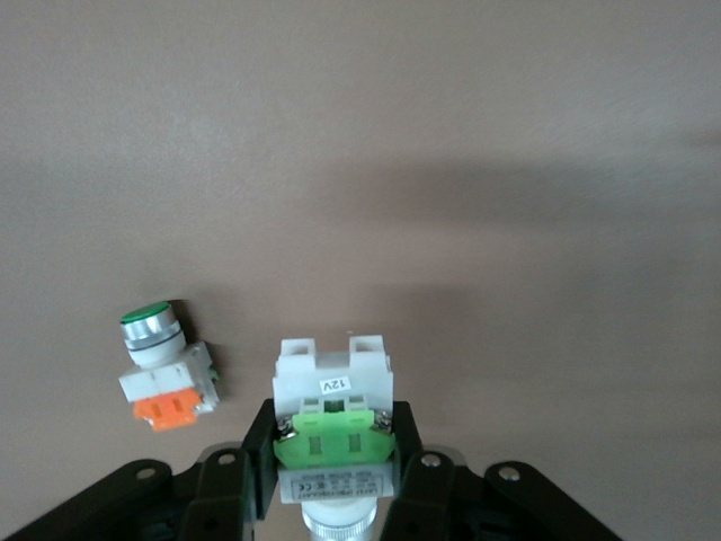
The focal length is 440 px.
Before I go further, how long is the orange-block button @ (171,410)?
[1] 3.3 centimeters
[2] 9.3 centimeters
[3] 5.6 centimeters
1
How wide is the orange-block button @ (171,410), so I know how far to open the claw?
1.9 centimeters
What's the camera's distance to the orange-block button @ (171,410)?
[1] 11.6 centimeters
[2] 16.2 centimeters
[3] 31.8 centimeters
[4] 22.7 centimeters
4
